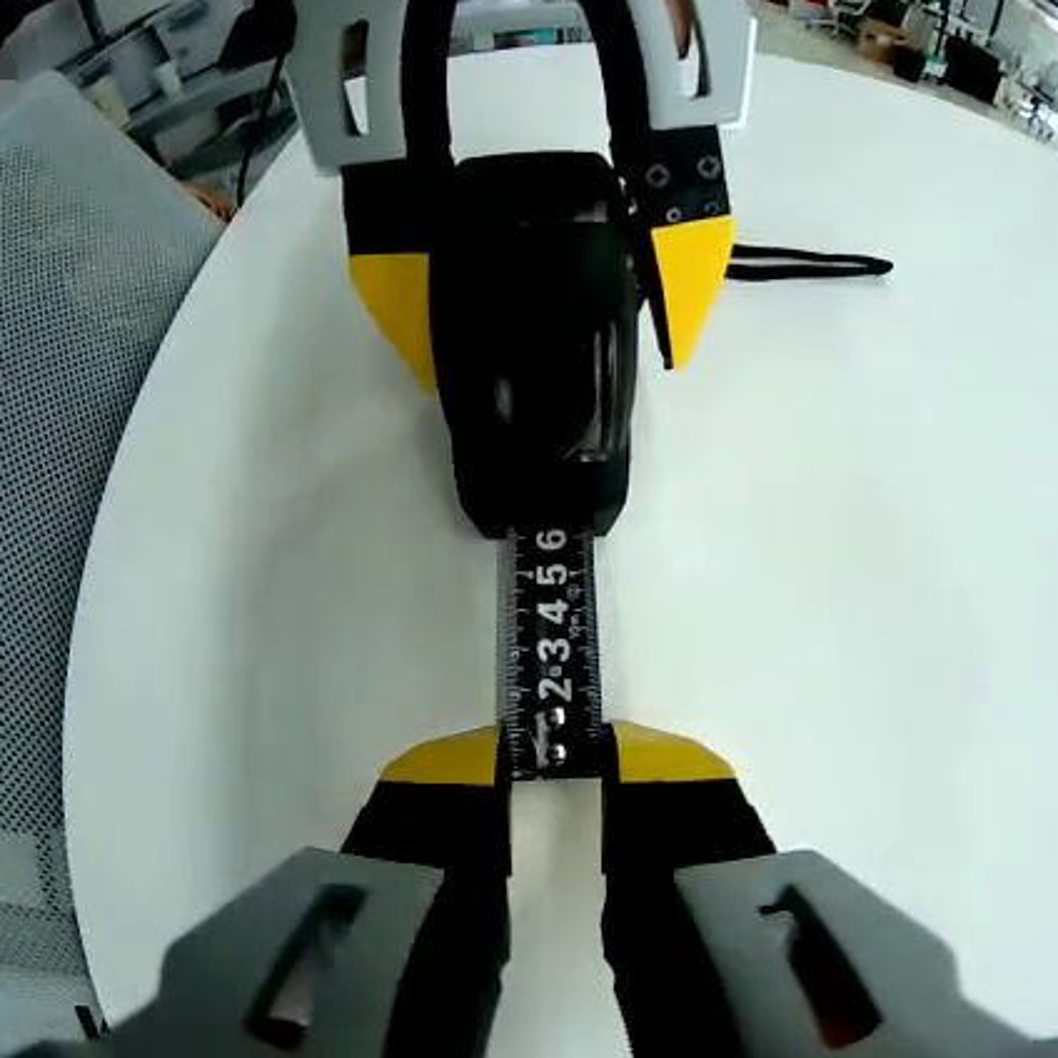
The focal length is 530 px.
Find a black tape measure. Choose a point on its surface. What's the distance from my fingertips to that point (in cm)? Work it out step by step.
Where the fingertips would meet: pixel (578, 722), depth ≈ 12.5 cm
Black tape measure: pixel (550, 689), depth ≈ 11.8 cm
Forward = object depth − fingertip depth = 11.8 − 12.5 = -0.7 cm
Right of the fingertips ≈ -0.7 cm
Down from the fingertips ≈ -1.3 cm
Straight-line distance = √(forward² + right² + down²) = √((-0.7)² + (-0.7)² + (-1.3)²) = 1.6 cm
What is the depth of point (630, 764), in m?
0.083
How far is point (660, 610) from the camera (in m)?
0.137
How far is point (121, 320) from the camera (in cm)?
19.6
